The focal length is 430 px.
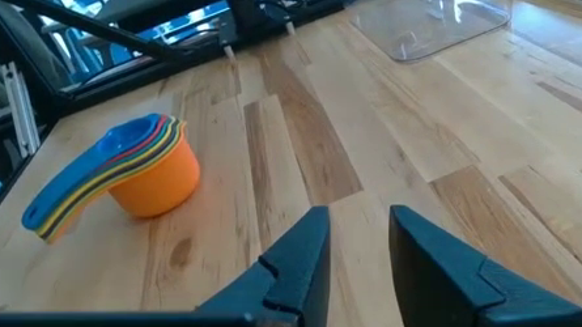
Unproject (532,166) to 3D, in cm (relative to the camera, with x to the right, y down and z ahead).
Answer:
(16.9, 0.2, 28.3)

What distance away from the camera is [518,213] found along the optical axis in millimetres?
257

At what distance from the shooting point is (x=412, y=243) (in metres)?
0.083

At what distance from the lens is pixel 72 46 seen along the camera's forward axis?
803 millimetres

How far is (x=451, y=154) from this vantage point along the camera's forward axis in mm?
323

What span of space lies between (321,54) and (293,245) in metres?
0.523

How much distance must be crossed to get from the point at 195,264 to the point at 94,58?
0.641 m

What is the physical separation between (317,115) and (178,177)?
154mm

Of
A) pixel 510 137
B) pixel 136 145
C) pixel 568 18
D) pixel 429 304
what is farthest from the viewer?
pixel 568 18

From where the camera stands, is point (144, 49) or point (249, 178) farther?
point (144, 49)

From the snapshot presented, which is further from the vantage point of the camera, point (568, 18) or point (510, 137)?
point (568, 18)

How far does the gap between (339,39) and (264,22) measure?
15.9cm

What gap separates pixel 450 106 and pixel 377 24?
171 millimetres

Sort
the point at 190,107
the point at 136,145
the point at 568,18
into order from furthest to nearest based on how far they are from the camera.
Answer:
the point at 190,107
the point at 568,18
the point at 136,145

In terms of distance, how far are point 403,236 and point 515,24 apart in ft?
1.534

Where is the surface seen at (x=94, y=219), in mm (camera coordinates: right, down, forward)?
(-192, 54, 434)

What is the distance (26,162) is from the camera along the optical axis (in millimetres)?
621

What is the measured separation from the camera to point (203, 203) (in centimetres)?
38.8

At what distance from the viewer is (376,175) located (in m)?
0.335

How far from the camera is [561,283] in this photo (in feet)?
0.701

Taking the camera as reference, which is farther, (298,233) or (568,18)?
(568,18)

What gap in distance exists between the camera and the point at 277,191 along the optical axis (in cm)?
36.3

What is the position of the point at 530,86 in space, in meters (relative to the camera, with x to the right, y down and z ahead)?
(0.211, -0.067, 0.355)
